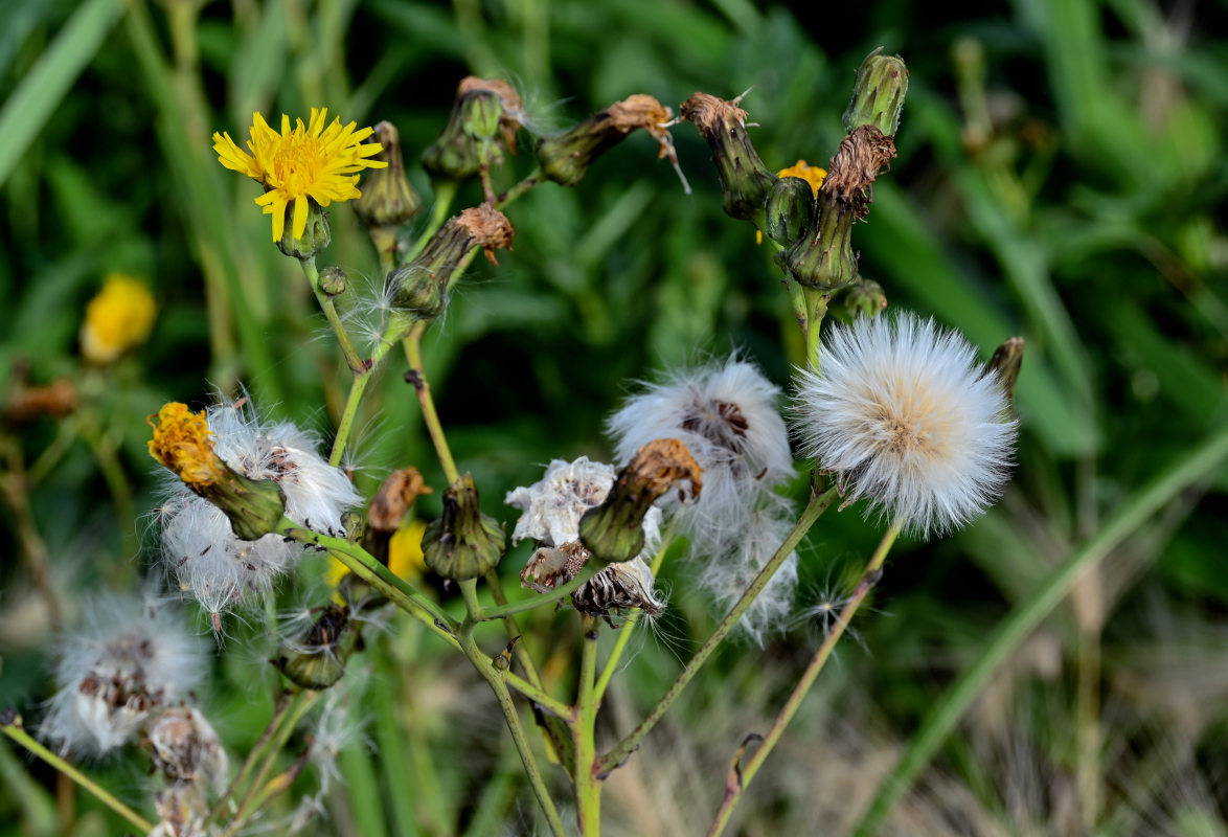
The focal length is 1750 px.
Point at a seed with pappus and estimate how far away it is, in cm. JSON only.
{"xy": [908, 422], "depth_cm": 21.3}
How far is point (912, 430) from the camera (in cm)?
21.2
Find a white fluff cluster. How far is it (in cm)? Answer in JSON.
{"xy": [729, 478], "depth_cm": 23.0}
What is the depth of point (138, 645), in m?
0.27
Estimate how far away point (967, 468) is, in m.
0.21
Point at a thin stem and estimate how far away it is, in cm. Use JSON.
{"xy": [803, 686], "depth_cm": 21.1}
